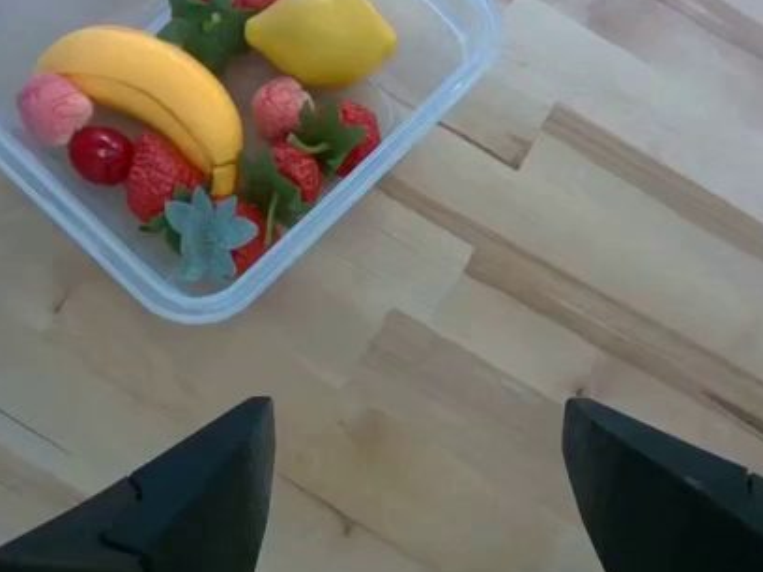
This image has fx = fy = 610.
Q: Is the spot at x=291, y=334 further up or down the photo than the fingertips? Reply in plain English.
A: In the photo, the spot at x=291, y=334 appears further up.
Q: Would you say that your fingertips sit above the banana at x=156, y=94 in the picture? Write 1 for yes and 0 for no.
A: 0.
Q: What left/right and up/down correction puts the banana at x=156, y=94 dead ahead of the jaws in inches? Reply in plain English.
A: Needs 3.9 inches to the left and 2.2 inches up to point at the banana at x=156, y=94.
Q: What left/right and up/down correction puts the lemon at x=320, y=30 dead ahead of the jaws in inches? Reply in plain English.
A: Needs 1.4 inches to the left and 3.1 inches up to point at the lemon at x=320, y=30.
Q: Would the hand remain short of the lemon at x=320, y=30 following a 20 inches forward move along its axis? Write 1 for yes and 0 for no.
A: 0
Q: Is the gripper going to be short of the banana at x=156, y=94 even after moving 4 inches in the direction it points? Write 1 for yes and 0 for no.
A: 1
